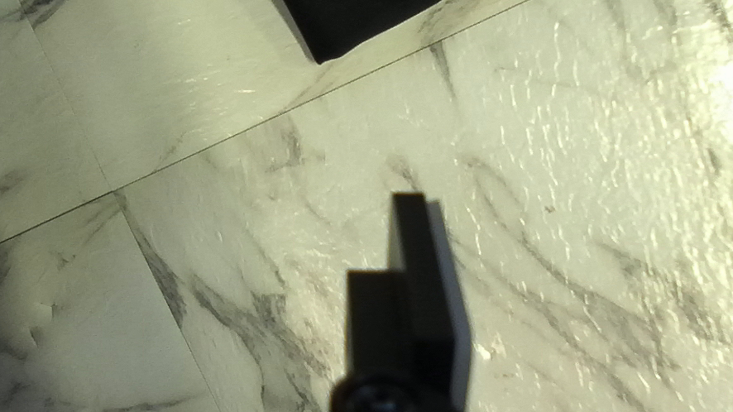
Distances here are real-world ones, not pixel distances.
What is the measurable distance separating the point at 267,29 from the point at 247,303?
137mm

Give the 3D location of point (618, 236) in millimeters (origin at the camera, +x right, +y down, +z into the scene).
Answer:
(123, 15, 455)

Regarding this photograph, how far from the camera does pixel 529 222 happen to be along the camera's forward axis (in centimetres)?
45.4

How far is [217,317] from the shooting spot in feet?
1.511

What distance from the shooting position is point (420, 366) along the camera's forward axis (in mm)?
112

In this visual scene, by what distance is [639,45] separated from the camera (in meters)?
0.443

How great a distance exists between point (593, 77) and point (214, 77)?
183 millimetres

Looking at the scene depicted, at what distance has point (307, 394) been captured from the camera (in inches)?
18.30

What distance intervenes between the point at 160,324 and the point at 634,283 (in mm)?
240

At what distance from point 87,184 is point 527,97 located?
0.223m

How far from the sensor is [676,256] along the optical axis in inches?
17.93

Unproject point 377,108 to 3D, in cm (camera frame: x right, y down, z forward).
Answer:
(0.5, -4.7, 44.8)

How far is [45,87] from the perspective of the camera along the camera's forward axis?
44.8 centimetres

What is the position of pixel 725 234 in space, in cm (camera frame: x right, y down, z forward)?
(17.5, 1.4, 45.4)

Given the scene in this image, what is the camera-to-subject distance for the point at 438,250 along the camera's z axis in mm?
132

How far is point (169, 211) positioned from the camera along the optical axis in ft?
1.491

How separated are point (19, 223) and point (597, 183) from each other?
291mm

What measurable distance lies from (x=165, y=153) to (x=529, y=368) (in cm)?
21.3
